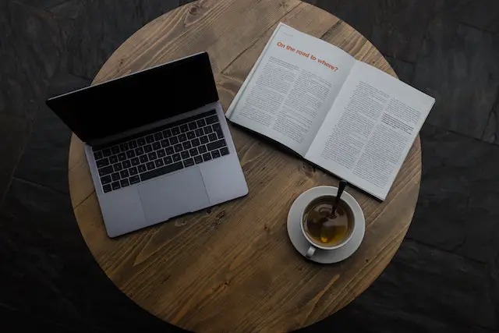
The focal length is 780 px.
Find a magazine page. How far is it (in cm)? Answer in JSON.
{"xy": [370, 129], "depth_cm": 157.7}
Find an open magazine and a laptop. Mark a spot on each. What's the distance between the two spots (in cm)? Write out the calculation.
Open magazine: at (331, 109), depth ≈ 158.6 cm
Laptop: at (154, 143), depth ≈ 158.3 cm
Gap across the image ≈ 36.6 cm
Depth gap = 158.6 − 158.3 = 0.3 cm
Distance = √(gap across the image² + depth gap²) = √(36.6² + 0.3²) = 36.6 cm
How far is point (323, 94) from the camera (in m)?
1.591
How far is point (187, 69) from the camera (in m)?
1.448
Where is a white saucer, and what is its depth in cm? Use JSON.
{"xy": [306, 243], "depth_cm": 153.2}
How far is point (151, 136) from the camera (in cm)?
158.5
